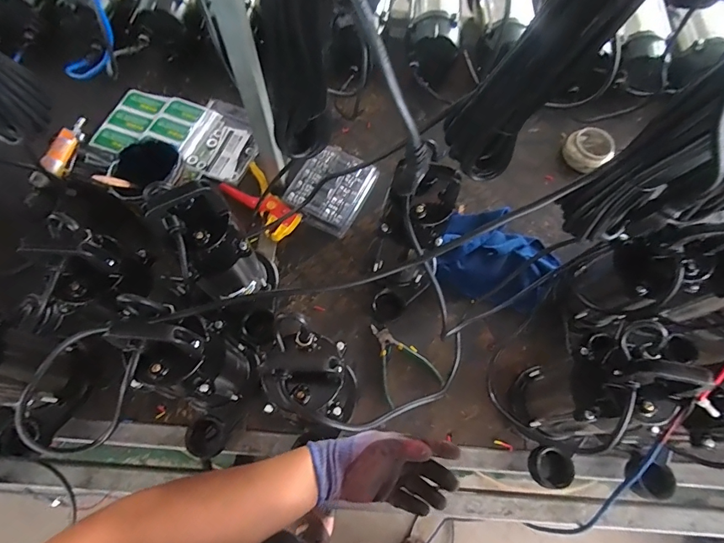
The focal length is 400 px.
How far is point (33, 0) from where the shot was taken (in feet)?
2.736

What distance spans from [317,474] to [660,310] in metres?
0.587

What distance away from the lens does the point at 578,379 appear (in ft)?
1.587

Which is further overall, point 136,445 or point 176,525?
point 136,445

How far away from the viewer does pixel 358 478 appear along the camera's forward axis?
19.30 inches

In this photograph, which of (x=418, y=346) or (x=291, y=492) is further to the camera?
(x=418, y=346)

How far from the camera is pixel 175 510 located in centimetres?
37.7

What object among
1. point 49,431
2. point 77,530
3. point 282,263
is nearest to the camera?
point 77,530

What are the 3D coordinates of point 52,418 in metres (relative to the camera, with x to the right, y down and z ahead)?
(-0.442, 0.209, 0.573)

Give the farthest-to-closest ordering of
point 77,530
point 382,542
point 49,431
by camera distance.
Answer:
point 382,542 > point 49,431 > point 77,530

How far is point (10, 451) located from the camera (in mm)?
534

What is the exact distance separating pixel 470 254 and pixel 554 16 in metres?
0.496

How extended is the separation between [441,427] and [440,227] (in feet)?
1.121

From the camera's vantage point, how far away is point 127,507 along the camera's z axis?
0.366 m

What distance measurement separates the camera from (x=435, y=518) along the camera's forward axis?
128.9 centimetres

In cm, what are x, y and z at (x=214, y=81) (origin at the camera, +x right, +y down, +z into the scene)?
(-32.8, -42.5, 89.6)

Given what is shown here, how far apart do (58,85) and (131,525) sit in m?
0.832

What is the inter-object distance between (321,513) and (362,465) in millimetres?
905

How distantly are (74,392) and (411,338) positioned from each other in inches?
20.77

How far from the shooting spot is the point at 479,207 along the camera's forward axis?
0.814 meters

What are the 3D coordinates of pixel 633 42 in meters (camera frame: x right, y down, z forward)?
(0.582, -0.491, 0.861)

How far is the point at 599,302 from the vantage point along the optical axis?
0.615 meters
